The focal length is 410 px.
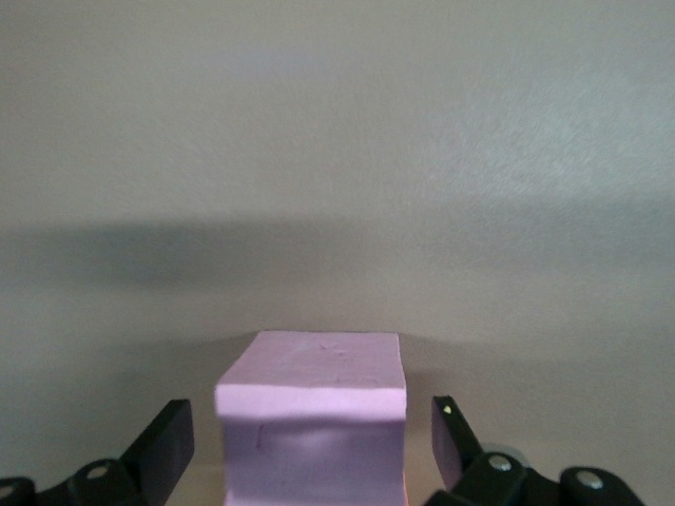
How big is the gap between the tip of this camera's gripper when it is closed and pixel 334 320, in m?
0.038

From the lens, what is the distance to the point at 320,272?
0.603 ft

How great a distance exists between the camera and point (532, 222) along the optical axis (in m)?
0.175

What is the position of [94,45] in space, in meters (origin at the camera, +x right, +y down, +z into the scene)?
(-0.108, -0.092, 0.178)

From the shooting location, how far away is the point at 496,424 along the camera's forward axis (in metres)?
0.187

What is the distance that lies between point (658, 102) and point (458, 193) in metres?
0.088

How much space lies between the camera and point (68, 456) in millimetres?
205

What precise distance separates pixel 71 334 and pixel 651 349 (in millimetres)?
268

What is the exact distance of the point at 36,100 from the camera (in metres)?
0.183

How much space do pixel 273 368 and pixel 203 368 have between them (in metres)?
0.065

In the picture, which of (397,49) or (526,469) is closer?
(526,469)

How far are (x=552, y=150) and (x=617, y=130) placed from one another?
0.027 m

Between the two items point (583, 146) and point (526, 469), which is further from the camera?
point (583, 146)

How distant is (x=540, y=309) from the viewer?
0.179m

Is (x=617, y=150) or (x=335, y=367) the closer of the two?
(x=335, y=367)

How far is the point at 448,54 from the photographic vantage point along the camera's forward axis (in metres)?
0.168

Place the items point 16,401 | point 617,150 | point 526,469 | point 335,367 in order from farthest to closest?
point 16,401
point 617,150
point 335,367
point 526,469

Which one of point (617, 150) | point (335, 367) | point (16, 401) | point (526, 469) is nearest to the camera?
point (526, 469)

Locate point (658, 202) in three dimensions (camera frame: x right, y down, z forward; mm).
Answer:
(134, -22, 170)

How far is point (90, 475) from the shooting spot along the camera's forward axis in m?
0.100

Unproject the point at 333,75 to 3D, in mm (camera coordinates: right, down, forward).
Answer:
(-3, -76, 173)

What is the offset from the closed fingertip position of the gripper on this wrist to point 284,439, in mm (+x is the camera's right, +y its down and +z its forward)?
(-7, 0, -32)

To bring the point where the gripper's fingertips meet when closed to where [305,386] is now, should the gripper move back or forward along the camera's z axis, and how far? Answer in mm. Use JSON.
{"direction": "back", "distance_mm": 32}

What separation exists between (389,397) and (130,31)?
18.5 cm

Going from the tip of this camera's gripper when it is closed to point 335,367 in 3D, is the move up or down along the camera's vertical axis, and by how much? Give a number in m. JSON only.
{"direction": "up", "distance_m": 0.019}

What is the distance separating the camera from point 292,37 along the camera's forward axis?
172mm

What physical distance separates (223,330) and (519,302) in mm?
135
